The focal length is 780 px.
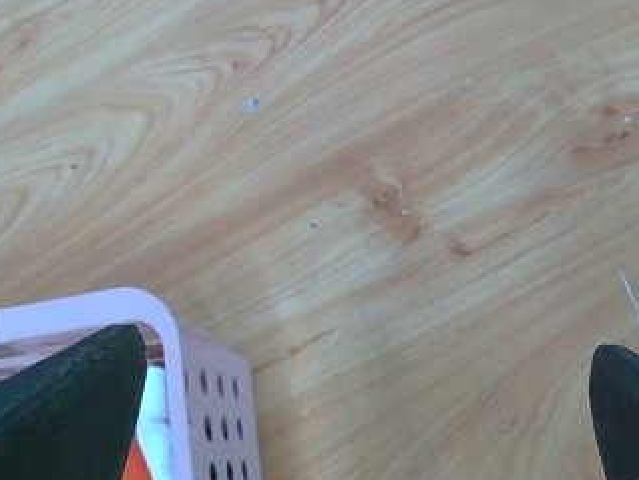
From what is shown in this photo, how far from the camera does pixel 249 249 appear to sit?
325mm

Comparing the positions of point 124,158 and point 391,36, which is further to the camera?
point 124,158

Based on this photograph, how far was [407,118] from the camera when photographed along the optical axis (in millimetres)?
319

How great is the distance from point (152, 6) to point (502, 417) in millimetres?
241

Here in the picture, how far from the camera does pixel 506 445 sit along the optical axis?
0.278m

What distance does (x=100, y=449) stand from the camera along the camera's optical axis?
0.130m

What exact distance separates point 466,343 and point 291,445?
0.078m

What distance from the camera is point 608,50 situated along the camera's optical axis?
0.987ft

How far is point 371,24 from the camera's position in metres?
0.333

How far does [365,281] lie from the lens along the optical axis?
30.8 centimetres

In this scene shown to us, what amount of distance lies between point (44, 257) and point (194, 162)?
80mm

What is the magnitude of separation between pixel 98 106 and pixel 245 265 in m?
0.108

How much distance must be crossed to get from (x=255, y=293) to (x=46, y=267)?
100 mm

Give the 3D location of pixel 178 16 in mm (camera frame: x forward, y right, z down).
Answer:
(362, -64, -102)

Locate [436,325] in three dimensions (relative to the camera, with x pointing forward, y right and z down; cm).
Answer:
(29.6, 4.5, 3.3)

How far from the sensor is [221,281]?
1.068 feet

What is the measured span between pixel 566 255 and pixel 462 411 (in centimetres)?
7.0

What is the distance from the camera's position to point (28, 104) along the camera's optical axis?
0.374 metres

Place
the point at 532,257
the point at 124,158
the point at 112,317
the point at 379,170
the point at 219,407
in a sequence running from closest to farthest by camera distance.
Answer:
1. the point at 112,317
2. the point at 219,407
3. the point at 532,257
4. the point at 379,170
5. the point at 124,158

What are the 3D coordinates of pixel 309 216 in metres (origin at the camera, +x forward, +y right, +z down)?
(0.321, -0.004, -0.010)

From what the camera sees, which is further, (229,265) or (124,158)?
(124,158)

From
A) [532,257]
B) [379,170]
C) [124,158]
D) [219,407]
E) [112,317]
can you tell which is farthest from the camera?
[124,158]

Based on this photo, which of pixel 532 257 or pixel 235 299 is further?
pixel 235 299
